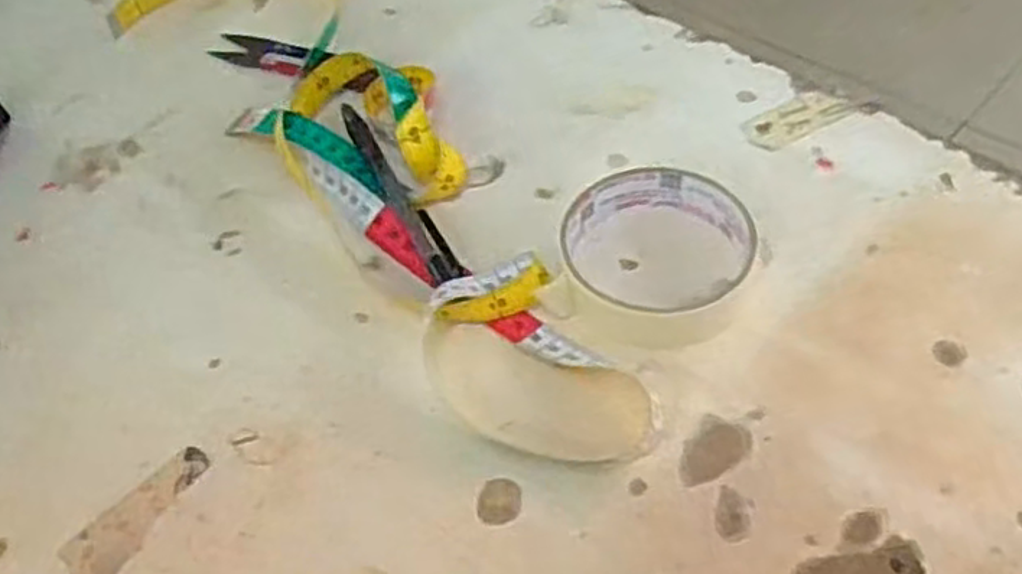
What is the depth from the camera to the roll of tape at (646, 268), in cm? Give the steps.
Edges: (558, 248), (759, 248)
Real size parallel to the image plane ≈ 8.8 cm
Size in the image = 759 - 558 = 201 px
Focal length ≈ 970 px
Depth = focal length · real size / size in the image = 970 · 8.8 / 201 = 42.5 cm
